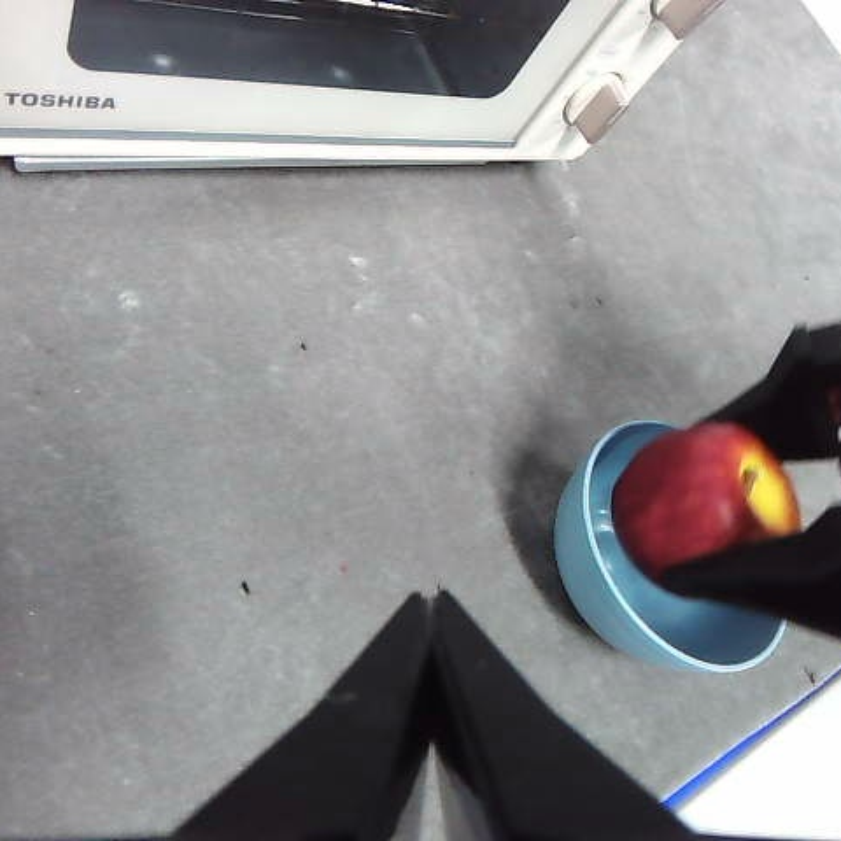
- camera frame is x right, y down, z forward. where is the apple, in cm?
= (11.3, 2.8, 33.0)
